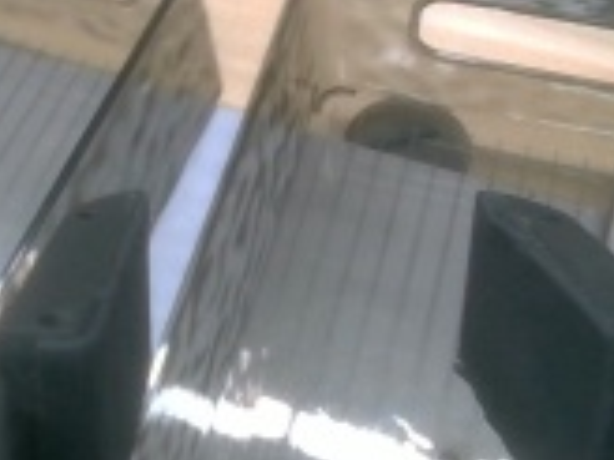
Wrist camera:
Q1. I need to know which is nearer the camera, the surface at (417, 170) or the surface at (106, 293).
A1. The surface at (106, 293), I think.

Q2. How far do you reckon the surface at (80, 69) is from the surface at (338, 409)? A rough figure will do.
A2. About 17 centimeters apart.

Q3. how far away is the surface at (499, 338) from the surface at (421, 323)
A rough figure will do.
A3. I'd say 19 centimeters.

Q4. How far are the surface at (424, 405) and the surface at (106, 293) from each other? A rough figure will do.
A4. 20 centimeters or so.

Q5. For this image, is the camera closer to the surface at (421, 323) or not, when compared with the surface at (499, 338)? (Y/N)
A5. N

